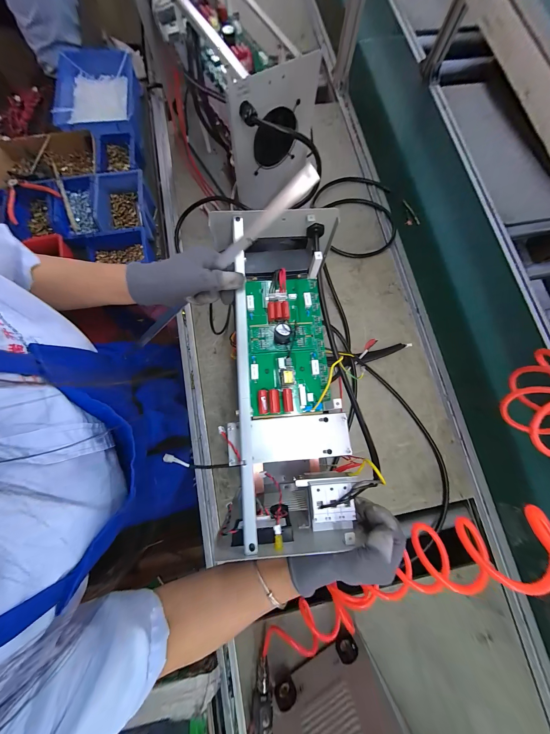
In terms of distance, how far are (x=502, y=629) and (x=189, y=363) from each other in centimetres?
92.9

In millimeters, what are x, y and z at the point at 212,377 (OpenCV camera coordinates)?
(-160, 26, 612)

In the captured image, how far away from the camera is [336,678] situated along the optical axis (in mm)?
433

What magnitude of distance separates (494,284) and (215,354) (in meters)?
0.810

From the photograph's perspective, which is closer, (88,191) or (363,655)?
(363,655)

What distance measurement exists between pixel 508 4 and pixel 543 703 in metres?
1.298

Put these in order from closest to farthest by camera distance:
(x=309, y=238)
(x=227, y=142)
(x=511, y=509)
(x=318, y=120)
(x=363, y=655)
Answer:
(x=309, y=238)
(x=363, y=655)
(x=511, y=509)
(x=227, y=142)
(x=318, y=120)

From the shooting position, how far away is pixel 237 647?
1.684 feet

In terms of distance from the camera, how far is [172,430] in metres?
0.491

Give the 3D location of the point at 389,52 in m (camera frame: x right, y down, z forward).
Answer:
(0.436, -1.198, 0.908)

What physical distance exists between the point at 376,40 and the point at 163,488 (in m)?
1.641

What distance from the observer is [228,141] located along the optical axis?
0.636 metres

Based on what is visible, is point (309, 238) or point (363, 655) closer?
point (309, 238)

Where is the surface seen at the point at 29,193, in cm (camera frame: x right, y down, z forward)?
(-63.9, -45.3, 62.1)

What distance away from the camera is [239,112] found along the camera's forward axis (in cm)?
45.8

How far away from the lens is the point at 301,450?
0.354 m

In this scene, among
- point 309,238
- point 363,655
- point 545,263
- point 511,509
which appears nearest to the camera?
point 309,238

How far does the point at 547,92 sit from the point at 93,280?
0.724m

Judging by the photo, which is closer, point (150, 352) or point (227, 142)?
point (150, 352)

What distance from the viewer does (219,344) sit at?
0.631 metres

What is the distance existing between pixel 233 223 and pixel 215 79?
402mm

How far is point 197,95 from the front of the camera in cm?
60.3

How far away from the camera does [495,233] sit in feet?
2.378
